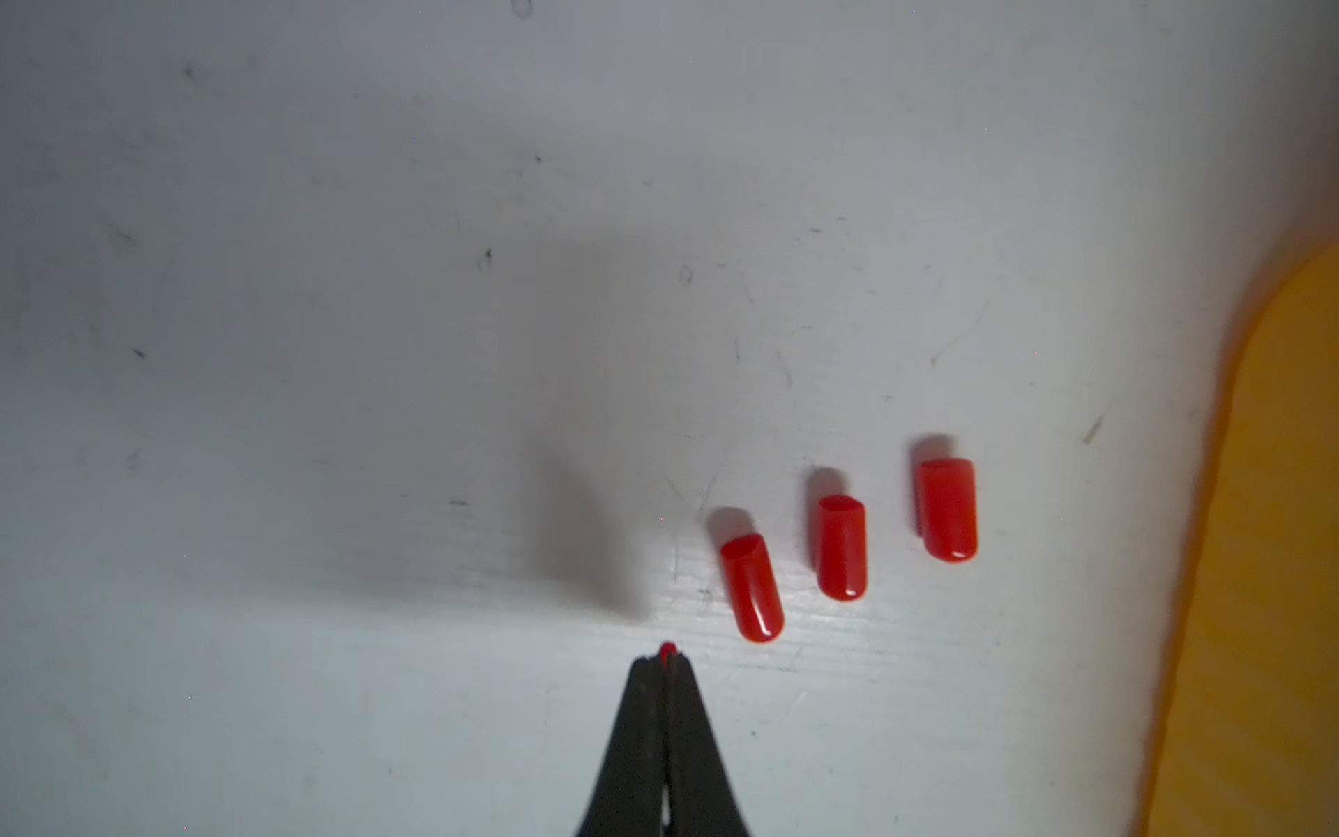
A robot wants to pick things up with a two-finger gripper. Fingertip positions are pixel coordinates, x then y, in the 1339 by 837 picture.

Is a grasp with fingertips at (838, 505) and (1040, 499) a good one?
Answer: No

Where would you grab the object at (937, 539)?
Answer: [[939, 418], [941, 587]]

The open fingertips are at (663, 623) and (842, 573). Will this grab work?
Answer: No

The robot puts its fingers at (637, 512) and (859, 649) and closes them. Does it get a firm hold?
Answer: No

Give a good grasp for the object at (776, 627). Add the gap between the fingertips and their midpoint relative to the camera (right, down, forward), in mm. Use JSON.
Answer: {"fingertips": [[709, 456], [785, 702]], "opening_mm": 68, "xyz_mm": [22, 42, 118]}

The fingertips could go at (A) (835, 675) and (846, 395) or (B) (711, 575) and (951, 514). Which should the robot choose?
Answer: A

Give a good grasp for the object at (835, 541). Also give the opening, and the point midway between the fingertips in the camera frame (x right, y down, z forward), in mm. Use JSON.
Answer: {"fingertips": [[822, 414], [843, 661]], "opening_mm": 63, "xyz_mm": [43, 32, 118]}

